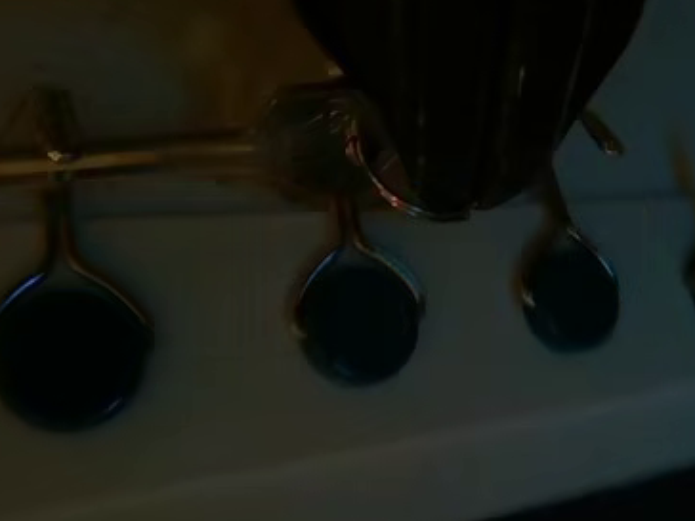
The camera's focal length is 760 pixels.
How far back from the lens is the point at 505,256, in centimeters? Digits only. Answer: 13.6
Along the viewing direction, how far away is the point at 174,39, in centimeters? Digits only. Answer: 10.7
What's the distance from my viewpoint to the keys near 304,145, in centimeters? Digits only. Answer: 11.1
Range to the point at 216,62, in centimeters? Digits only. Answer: 10.9
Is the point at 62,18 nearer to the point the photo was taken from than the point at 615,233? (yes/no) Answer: yes
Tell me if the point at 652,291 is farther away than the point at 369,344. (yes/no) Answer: yes
